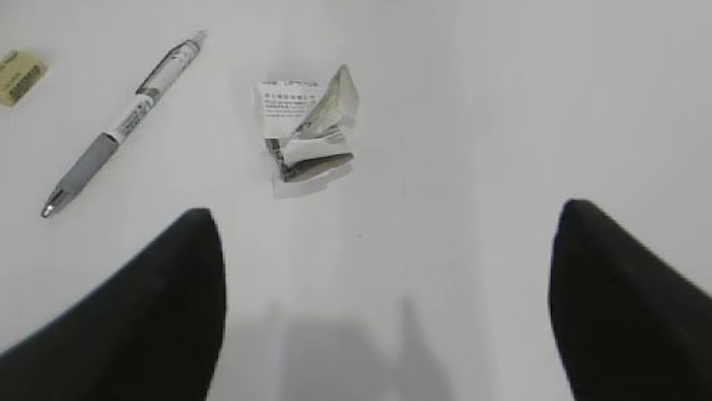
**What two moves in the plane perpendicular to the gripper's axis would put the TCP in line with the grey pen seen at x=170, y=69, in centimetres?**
left by 13.1, then down by 8.2

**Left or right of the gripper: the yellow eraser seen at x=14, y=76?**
left

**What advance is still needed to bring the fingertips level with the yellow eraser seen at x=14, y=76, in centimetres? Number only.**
29.5

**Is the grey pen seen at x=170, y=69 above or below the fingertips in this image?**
above

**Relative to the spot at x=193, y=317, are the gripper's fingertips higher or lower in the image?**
higher

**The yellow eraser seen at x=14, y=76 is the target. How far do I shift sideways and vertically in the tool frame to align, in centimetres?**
left by 21.9, then down by 8.2

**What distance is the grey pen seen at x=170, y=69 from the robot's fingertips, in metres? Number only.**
0.344

